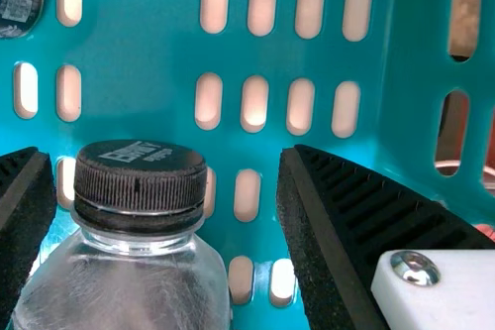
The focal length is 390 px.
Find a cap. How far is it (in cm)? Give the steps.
Location: (143, 187)
Endpoints: (74, 181), (204, 192)
Span in pixels = sqrt((204 - 74)^2 + (192 - 181)^2) = 130 px
Physical span ≈ 3.7 cm
Depth = focal length * physical span / span in pixels = 390 * 3.7 / 130 = 11.1 cm
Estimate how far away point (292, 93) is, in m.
0.152
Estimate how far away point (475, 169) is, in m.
0.105
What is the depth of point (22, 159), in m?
0.111
